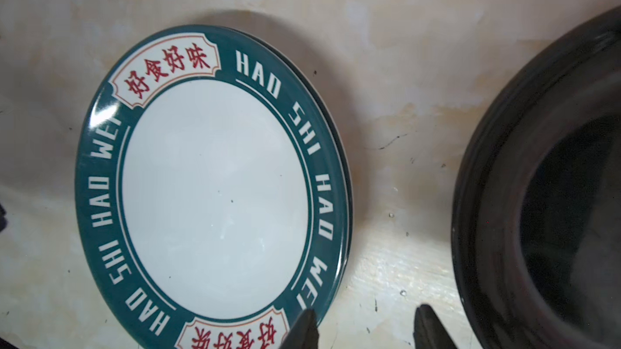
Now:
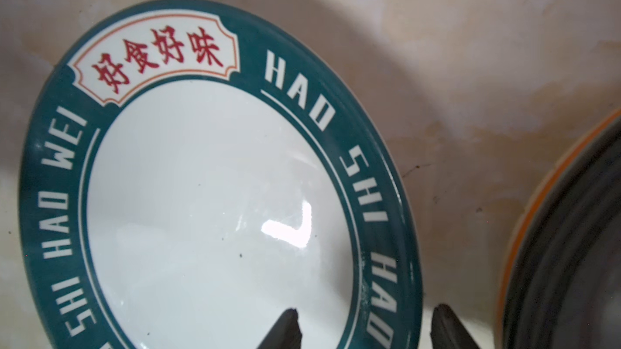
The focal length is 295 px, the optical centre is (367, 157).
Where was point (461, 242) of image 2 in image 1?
[432, 191]
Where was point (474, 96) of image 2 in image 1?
[435, 83]
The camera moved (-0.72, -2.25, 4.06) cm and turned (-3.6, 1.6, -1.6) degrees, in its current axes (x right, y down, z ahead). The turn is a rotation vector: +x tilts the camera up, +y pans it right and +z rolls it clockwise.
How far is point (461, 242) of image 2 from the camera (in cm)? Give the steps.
Same point in image 1: (432, 191)
Lens distortion: small
With the camera's turn undone = (432, 191) rotated by (3.6, -1.6, 1.6) degrees = (422, 174)
Shift in y = 174 − 242 = -68 px
Pixels from centre = 174 − 157 = 17 px
Depth = (focal length × move down − pixels from centre × move ahead) / shift = (295 × (-2.25) − 17 × 4.06) / (-68) = (-663.75 − 69.02) / (-68) = -732.77 / (-68) = 10.8 cm
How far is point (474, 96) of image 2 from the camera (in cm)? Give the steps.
Same point in image 1: (435, 83)
Lens distortion: small
With the camera's turn undone = (435, 83) rotated by (3.6, -1.6, 1.6) degrees = (430, 65)
Shift in x = 430 − 474 = -44 px
Pixels from centre = 430 − 367 = 63 px
Depth = (focal length × move right − pixels from centre × move ahead) / shift = (295 × (-0.72) − 63 × 4.06) / (-44) = (-212.4 − 255.78) / (-44) = -468.18 / (-44) = 10.6 cm
